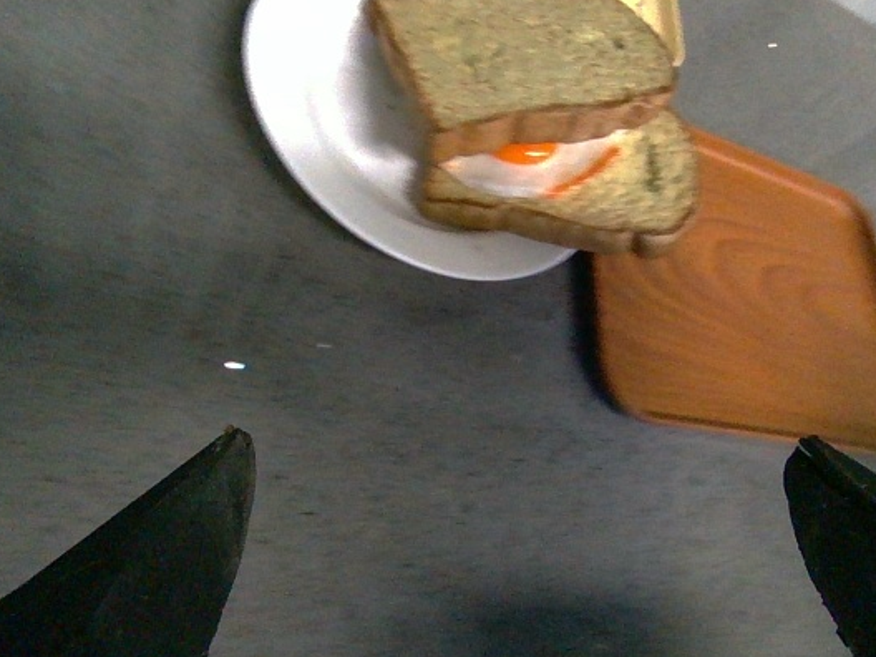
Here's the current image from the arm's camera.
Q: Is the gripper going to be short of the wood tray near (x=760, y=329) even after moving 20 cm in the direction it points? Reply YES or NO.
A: YES.
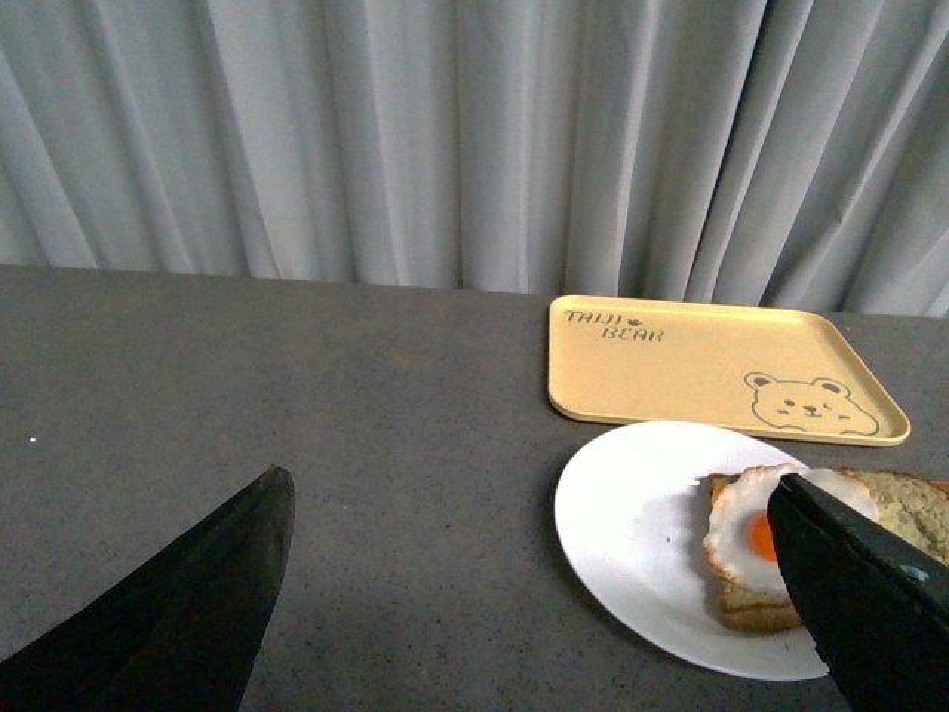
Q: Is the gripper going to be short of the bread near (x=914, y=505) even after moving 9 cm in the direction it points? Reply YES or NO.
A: YES.
